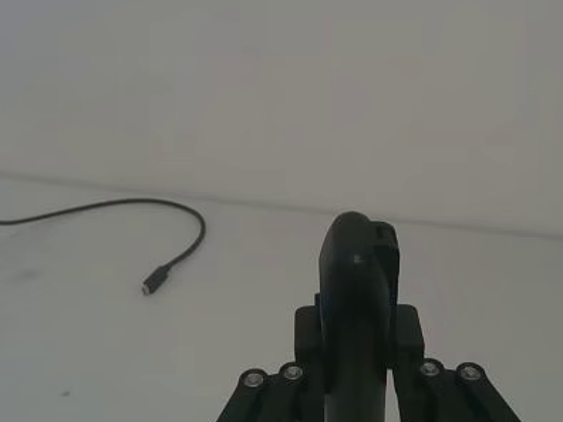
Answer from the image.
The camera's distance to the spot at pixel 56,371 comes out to 15.7 inches.
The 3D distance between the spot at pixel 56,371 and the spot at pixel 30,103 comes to 15.7 inches.
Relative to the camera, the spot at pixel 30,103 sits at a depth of 27.0 inches.
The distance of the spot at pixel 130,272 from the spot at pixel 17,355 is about 4.8 inches.
